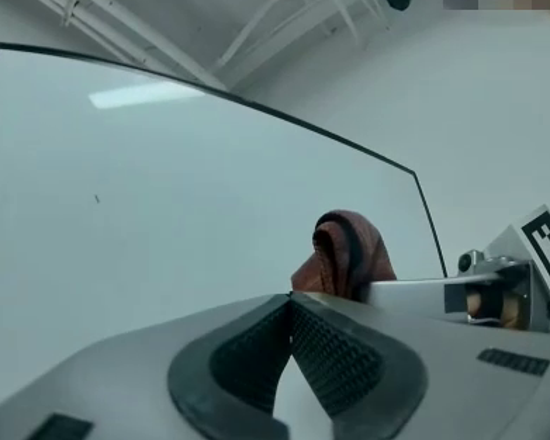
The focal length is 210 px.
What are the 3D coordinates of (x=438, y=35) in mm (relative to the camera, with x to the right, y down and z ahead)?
(1037, -1138, 828)

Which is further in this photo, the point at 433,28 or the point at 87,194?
the point at 433,28

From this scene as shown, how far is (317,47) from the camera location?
156.7 cm

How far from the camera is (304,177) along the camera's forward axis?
39.0 cm

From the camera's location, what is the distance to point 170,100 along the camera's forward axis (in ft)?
1.028

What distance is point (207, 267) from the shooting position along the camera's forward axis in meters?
0.269

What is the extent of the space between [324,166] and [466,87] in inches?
41.27

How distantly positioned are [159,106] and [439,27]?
5.682 ft

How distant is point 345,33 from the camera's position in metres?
1.381

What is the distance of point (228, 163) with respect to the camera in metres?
0.329

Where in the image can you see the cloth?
(342, 250)

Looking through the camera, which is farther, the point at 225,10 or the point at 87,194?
the point at 225,10

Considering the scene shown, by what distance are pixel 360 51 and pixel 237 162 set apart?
5.286 feet

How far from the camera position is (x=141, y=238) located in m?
0.242

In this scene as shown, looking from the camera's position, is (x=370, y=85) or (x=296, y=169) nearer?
(x=296, y=169)

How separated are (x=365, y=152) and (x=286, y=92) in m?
1.471

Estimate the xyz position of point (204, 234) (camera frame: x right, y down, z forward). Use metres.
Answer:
(-0.094, 0.020, 0.281)

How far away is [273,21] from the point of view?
4.907ft
